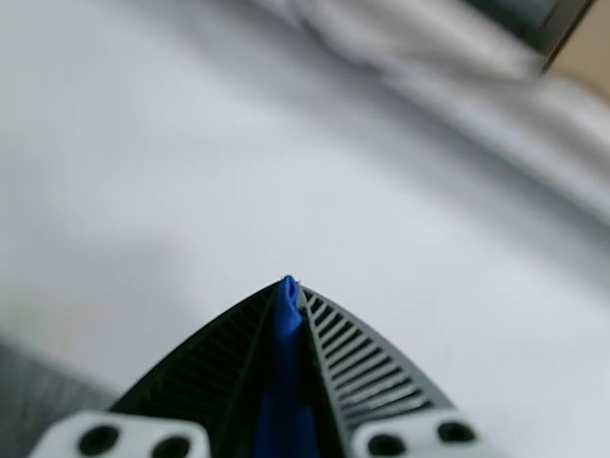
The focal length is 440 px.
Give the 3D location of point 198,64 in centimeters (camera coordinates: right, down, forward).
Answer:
(-6.0, -9.3, 25.1)

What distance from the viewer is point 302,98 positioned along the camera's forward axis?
0.852 feet

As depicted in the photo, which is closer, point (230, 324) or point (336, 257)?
point (230, 324)

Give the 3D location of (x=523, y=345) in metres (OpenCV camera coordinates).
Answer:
(0.143, 0.076, 0.295)

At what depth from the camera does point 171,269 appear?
0.263 meters

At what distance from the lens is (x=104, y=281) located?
0.265m

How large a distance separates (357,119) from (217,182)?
9.1 cm

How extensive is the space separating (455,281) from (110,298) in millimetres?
213

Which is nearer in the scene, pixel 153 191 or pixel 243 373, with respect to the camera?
pixel 243 373

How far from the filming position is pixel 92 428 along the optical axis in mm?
73

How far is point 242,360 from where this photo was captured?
98 millimetres

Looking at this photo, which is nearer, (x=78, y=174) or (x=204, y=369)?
(x=204, y=369)

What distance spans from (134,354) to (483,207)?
23.6 cm

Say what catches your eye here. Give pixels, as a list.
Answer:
- blue shirt (285, 387)

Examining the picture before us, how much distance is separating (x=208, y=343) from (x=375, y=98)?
201mm

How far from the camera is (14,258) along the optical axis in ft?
0.857

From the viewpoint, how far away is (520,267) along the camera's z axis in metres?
0.288

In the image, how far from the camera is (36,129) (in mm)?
243
